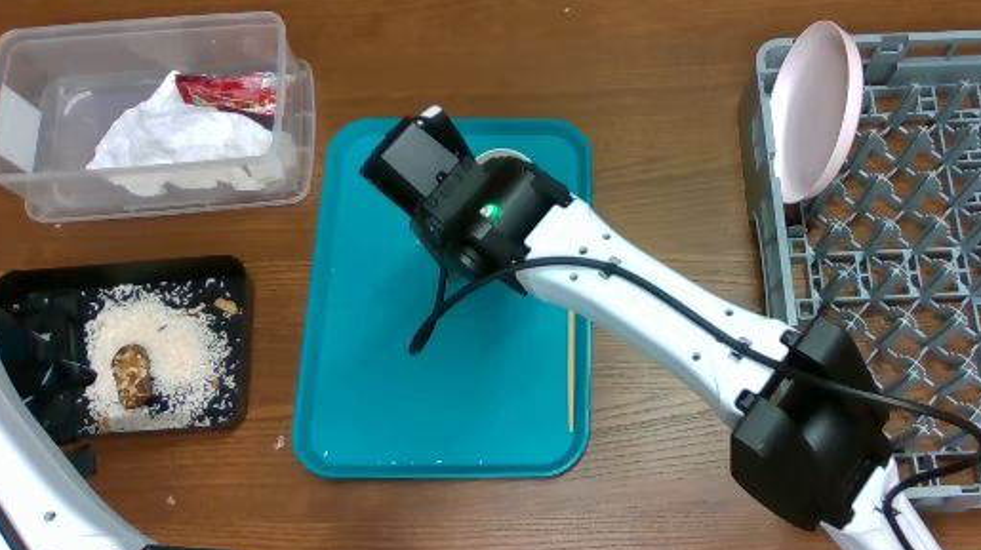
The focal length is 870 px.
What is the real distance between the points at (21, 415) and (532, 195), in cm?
30.7
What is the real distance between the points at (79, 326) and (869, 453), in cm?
56.5
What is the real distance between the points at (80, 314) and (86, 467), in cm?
11.6
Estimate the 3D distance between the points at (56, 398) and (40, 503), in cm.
22.9
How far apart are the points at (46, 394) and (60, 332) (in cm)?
5.1
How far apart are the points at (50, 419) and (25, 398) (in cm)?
2.7
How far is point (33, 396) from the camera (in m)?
0.574
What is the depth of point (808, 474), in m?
0.507
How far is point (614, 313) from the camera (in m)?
0.534
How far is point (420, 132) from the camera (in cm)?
61.1
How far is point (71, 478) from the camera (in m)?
0.430
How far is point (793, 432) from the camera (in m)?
0.484
